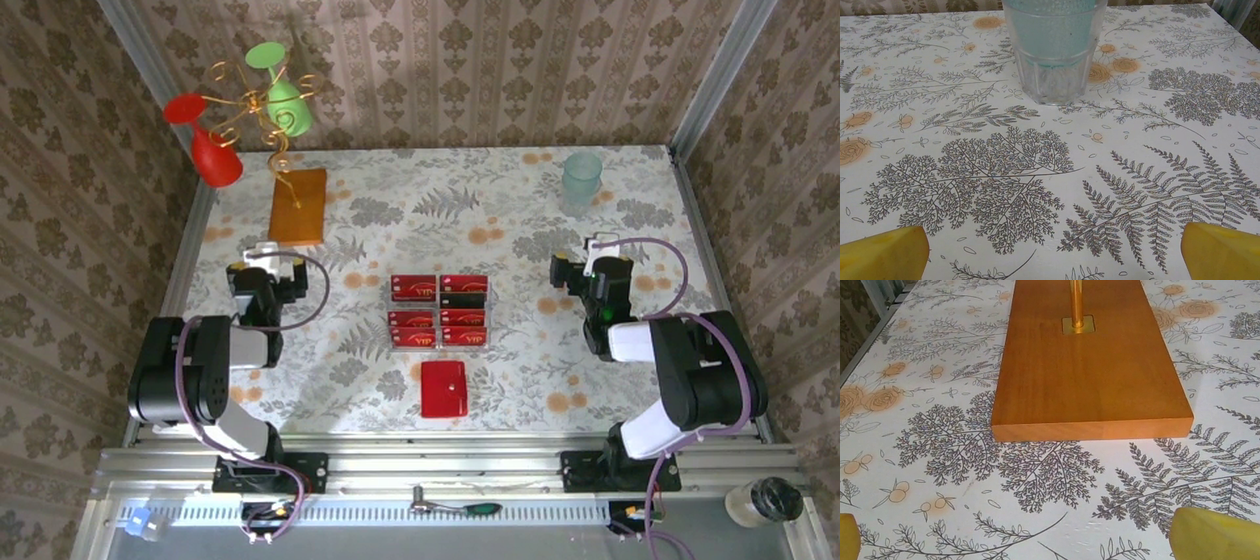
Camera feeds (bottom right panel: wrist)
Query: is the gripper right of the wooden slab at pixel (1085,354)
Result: no
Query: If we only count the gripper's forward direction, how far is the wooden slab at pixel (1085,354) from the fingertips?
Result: 157 mm forward.
